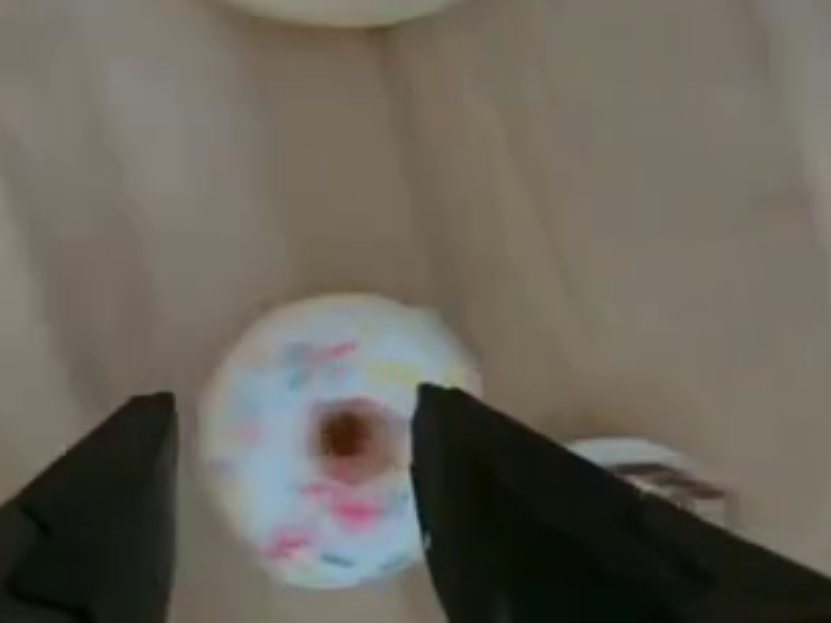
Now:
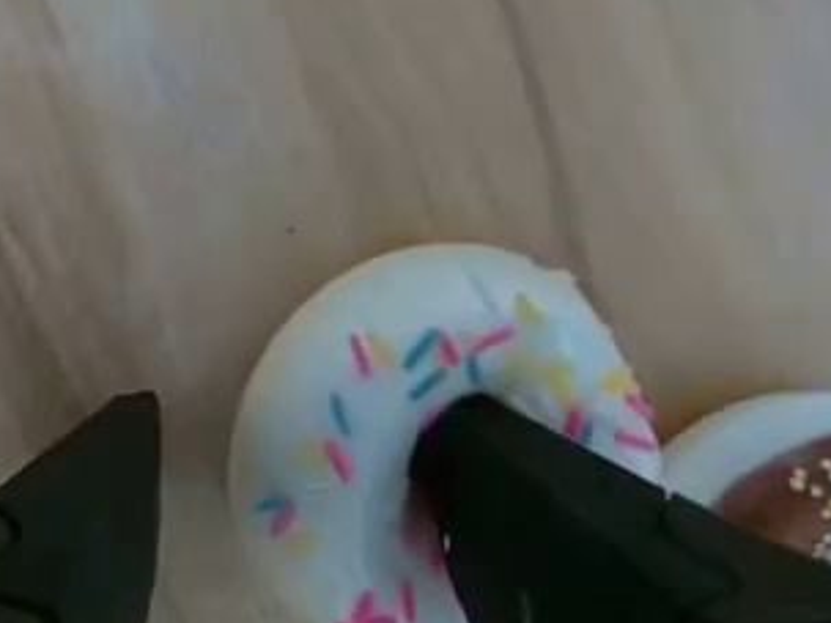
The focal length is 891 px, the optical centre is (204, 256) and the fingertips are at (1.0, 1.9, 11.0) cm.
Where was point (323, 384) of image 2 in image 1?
[265, 375]
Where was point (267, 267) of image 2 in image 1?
[235, 303]
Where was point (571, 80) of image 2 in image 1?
[450, 201]
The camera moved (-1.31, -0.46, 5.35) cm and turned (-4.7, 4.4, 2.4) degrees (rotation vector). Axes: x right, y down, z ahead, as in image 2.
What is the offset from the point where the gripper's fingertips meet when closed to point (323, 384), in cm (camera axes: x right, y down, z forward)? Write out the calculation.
Match in image 1: (265, 375)
Lens distortion: small
With the camera's turn undone = (265, 375) rotated by (4.7, -4.4, -2.4) degrees = (200, 300)
Shift in x = 200 - 323 = -123 px
Pixels from centre = 200 - 204 = -4 px
Depth = (focal length * move right - pixels from centre * move ahead) / shift = (891 * (-1.31) - (-4) * 5.35) / (-123) = (-1167.21 - (-21.4)) / (-123) = -1145.81 / (-123) = 9.3 cm
Right of the camera = (x - centre x) * depth / focal length = (323 - 204) * 9.3 / 891 = 1.2 cm
Down from the camera = (y - centre y) * depth / focal length = (384 - 256) * 9.3 / 891 = 1.3 cm
From the fingertips = (right, down, depth) - fingertips = (1.2, 1.3, 9.3) - (1.0, 1.9, 11.0) = (0.2, -0.6, -1.7) cm
Would closing now pinch that exact spot? maybe
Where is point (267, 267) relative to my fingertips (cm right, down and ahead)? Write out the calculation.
Match in image 1: (235, 303)
Lens distortion: small
With the camera's turn undone = (235, 303) rotated by (4.7, -4.4, -2.4) degrees = (167, 230)
Shift in x = 167 - 267 = -100 px
Pixels from centre = 167 - 204 = -37 px
Depth = (focal length * move right - pixels from centre * move ahead) / shift = (891 * (-1.31) - (-37) * 5.35) / (-100) = (-1167.21 - (-197.95)) / (-100) = -969.26 / (-100) = 9.7 cm
Right of the camera = (x - centre x) * depth / focal length = (267 - 204) * 9.7 / 891 = 0.7 cm
Down from the camera = (y - centre y) * depth / focal length = (267 - 256) * 9.7 / 891 = 0.1 cm
From the fingertips = (right, down, depth) - fingertips = (0.7, 0.1, 9.7) - (1.0, 1.9, 11.0) = (-0.3, -1.8, -1.3) cm
Would closing now pinch that exact spot? no
